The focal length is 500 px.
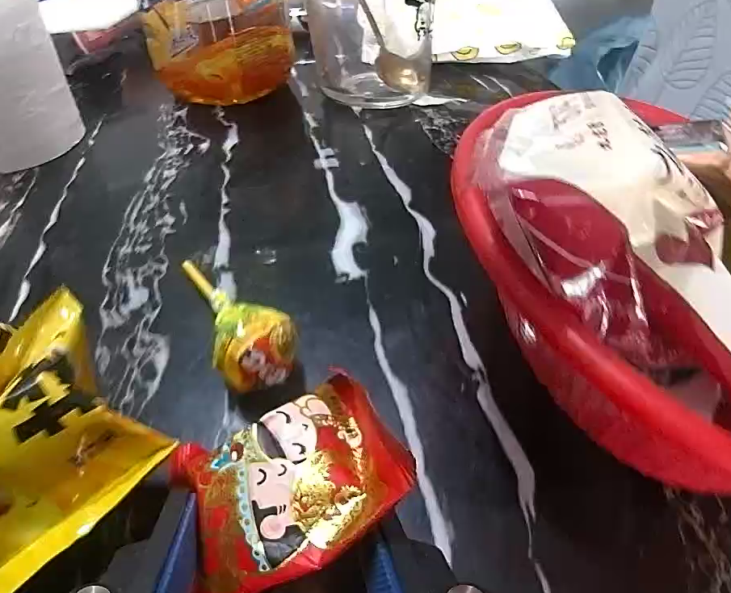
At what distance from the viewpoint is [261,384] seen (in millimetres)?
142

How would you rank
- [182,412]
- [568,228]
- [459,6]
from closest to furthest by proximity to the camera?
[568,228] < [182,412] < [459,6]

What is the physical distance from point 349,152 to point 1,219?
20.8cm

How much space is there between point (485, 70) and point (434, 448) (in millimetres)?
322

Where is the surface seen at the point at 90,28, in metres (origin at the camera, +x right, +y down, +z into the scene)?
(-0.196, -0.217, 0.300)

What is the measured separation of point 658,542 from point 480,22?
363 millimetres

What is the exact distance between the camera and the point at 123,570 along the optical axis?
73 millimetres

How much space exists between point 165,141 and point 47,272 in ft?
0.40

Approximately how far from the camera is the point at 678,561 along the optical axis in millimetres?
112

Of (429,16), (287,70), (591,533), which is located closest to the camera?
(591,533)

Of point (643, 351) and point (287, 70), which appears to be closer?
point (643, 351)

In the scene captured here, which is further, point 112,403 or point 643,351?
point 112,403

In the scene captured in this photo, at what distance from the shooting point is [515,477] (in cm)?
13.3

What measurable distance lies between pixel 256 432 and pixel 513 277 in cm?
6.8

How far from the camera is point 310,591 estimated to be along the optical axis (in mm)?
110

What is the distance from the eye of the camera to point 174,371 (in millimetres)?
159

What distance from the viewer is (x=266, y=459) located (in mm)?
105

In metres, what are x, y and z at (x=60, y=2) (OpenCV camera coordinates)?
(-0.270, -0.302, 0.352)

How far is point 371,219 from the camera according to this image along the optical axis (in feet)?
0.71

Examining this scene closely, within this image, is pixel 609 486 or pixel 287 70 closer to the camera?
pixel 609 486

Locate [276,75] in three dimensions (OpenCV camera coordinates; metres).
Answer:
(-0.054, -0.153, 0.314)

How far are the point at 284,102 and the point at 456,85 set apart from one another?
0.12 m

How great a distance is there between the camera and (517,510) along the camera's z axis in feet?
0.41
